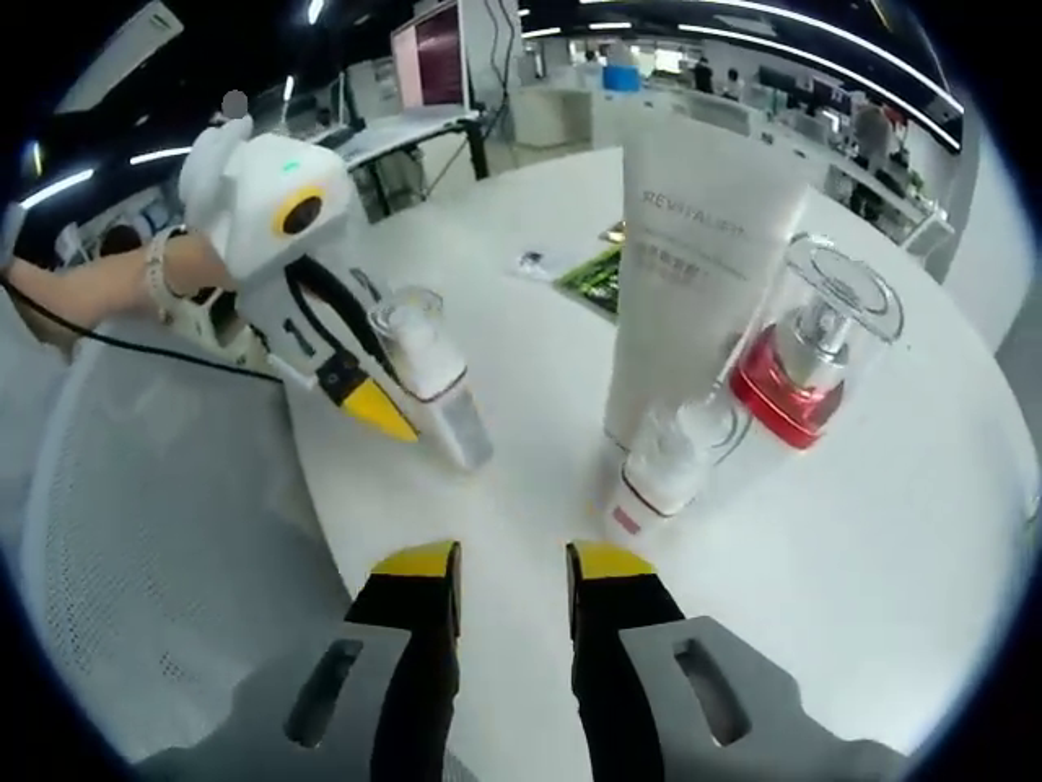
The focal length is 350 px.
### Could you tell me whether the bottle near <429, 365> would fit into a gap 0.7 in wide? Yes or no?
no

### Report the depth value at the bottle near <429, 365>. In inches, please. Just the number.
5.7

